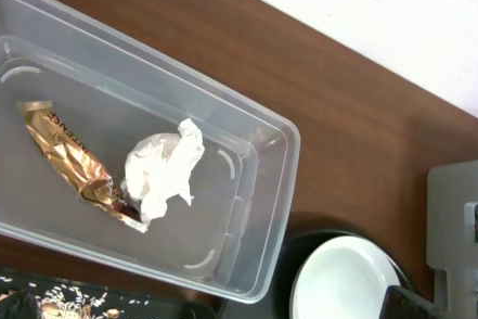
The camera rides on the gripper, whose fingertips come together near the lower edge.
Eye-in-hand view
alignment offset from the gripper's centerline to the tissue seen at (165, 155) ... 4.9 cm to the left, 6.3 cm down
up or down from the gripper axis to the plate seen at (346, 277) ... down
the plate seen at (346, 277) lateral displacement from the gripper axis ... 18.3 cm to the right
